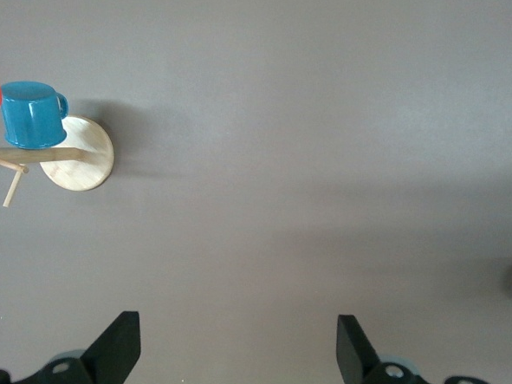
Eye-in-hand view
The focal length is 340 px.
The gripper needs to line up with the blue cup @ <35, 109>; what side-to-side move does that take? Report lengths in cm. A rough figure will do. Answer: 28 centimetres left.
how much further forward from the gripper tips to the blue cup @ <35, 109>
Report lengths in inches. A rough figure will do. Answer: 11 inches.
